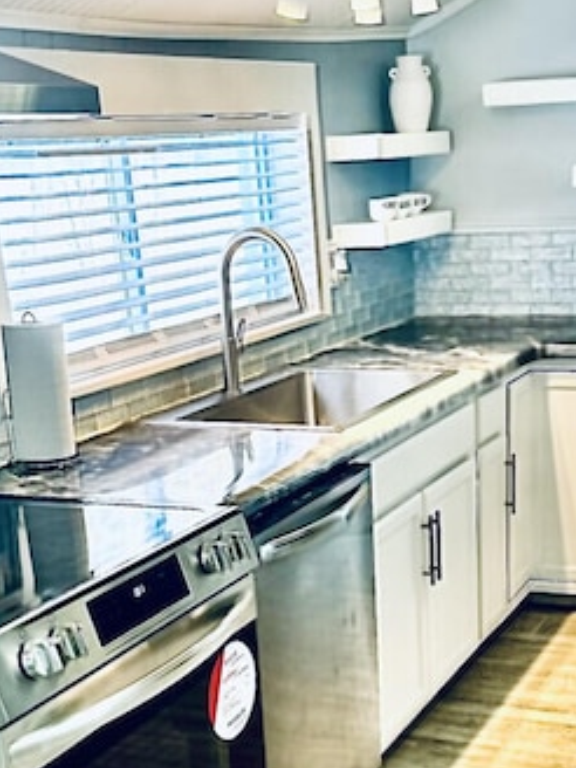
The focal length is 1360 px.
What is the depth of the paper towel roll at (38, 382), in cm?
288.3
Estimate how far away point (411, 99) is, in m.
4.594
